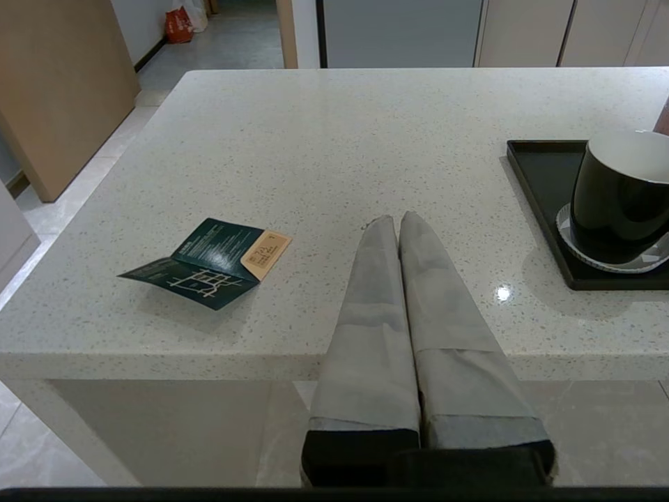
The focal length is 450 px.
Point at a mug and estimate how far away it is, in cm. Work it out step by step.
Pixel: (647, 180)
Endpoints: (623, 263), (660, 134)
Apparent size = √((660 − 623)² + (263 − 134)²) = 134 px
Physical size ≈ 11.6 cm
Distance from the camera = focal length × physical size ÷ apparent size = 450 × 11.6 ÷ 134 = 39.0 cm
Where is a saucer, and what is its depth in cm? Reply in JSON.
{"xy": [656, 255], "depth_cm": 42.2}
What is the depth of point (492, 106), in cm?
69.3
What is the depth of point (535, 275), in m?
0.419
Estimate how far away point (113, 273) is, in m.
0.426
